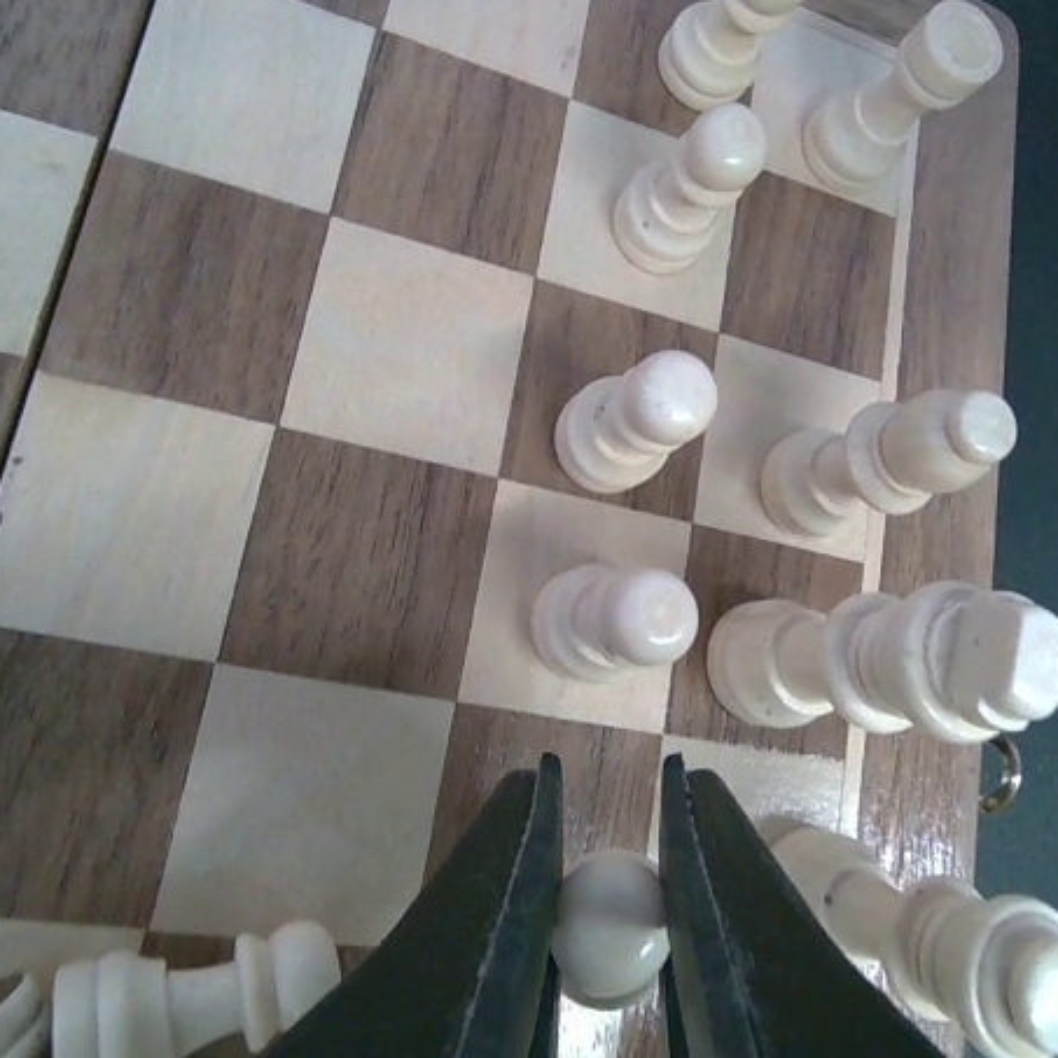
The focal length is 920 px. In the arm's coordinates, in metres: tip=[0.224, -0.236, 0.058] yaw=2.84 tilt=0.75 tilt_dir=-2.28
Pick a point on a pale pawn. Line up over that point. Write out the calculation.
Pale pawn: pixel (613, 923)
Going straight down, the gripper lands at: (613, 820)
Error right in the image ≈ -0.002 m
Error up in the image ≈ -0.009 m
Image right, in the arm's axes = (cos(yaw), sin(yaw)) = (cos(2.84), sin(2.84)) = (-0.955, 0.297)
Image up, in the arm's axes = (-sin(yaw), cos(yaw)) = (-0.297, -0.955)
Move = error right × image right + error up × image up = -0.002 × (-0.955, 0.297) + (-0.009) × (-0.297, -0.955) = (0.005, 0.008) m
Goal = tip + move = (0.224, -0.236) + (0.005, 0.008) = (0.229, -0.228) m
Length of the move = √(0.005² + 0.008²) = 0.009 m
Lined up before the move (within 0.02 m)? 0.009 < 0.02, so yes
